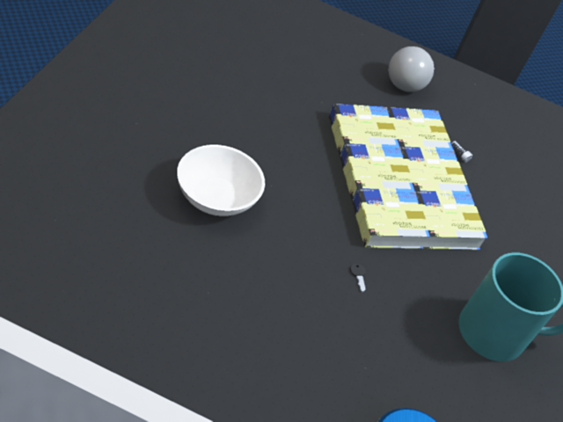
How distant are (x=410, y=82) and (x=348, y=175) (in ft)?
0.696

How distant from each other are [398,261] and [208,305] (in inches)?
10.05

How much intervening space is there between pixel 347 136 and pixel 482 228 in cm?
21.5

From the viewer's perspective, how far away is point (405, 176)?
1.125 m

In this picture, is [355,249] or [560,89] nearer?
[355,249]

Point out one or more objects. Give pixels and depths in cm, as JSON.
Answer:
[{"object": "book", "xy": [405, 178], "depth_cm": 112.1}, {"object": "ball", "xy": [411, 69], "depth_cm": 123.5}]

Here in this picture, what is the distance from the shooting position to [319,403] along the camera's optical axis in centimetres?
90.0

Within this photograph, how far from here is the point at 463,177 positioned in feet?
3.773

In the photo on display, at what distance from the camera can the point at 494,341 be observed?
0.967m

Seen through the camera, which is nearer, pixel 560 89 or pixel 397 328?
pixel 397 328

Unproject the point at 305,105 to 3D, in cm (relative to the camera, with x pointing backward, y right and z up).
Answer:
(-120.9, 3.4, 14.9)

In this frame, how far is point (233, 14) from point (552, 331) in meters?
0.669

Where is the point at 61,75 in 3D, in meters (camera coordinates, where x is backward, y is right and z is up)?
(-1.135, -0.293, 0.181)

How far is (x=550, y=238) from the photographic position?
3.763ft

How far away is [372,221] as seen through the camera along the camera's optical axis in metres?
1.056

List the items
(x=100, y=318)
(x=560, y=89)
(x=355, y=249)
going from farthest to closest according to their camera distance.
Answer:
(x=560, y=89)
(x=355, y=249)
(x=100, y=318)

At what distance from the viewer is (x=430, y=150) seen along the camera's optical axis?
3.839ft

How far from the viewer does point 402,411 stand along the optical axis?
0.876 m
